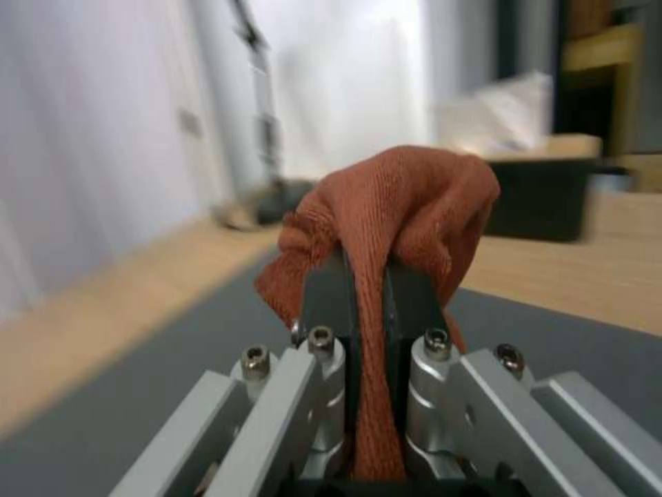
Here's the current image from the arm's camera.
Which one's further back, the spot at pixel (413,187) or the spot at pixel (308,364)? the spot at pixel (413,187)
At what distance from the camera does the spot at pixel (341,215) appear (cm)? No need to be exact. 13 cm
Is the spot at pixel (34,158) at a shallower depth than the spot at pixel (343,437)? no
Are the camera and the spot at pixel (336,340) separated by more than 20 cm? no
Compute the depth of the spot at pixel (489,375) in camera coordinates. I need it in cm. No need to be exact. 7 cm
